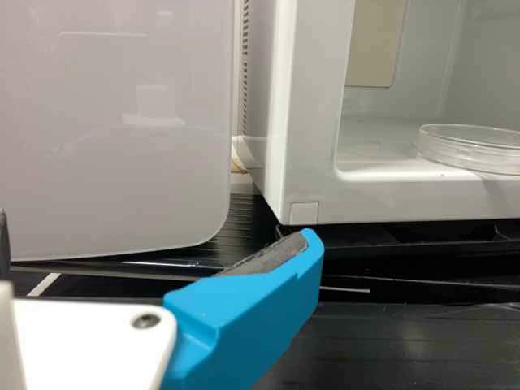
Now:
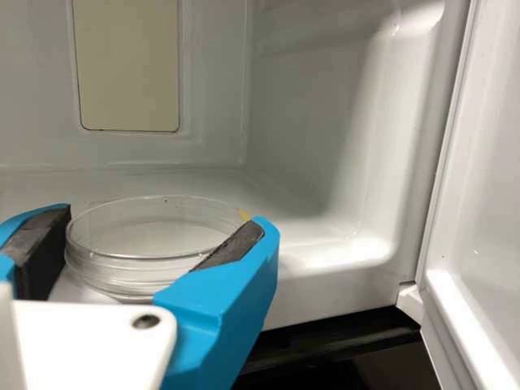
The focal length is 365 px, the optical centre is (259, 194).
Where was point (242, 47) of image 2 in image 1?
[454, 16]
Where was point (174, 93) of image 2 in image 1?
[392, 56]
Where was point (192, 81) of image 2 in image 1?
[409, 45]
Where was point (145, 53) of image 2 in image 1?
[376, 23]
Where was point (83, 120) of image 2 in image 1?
hidden
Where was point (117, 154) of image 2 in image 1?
[340, 107]
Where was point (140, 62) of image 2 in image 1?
[371, 31]
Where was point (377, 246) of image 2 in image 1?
out of view
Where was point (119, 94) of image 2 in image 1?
[350, 57]
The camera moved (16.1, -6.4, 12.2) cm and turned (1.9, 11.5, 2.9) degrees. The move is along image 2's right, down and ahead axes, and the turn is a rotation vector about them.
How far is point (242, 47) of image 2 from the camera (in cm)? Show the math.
Match in image 1: (454, 16)
Lens distortion: small
With the camera's turn undone = (454, 16) rotated by (-1.9, -11.5, -2.9) degrees = (358, 37)
Disparity in x = 358 - 242 = 116 px
Pixels from centre = 358 - 259 = 99 px
Depth = (focal length * move right - pixels from centre * move ahead) / disparity = (365 * 16.1 - 99 * 12.2) / 116 = (5876.5 - 1207.8) / 116 = 4668.7 / 116 = 40.2 cm
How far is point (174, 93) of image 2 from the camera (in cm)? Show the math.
Match in image 1: (392, 56)
Lens distortion: small
With the camera's turn undone = (392, 56) rotated by (-1.9, -11.5, -2.9) degrees = (306, 72)
Disparity in x = 306 - 174 = 132 px
Pixels from centre = 306 - 259 = 47 px
Depth = (focal length * move right - pixels from centre * move ahead) / disparity = (365 * 16.1 - 47 * 12.2) / 132 = (5876.5 - 573.4) / 132 = 5303.1 / 132 = 40.2 cm
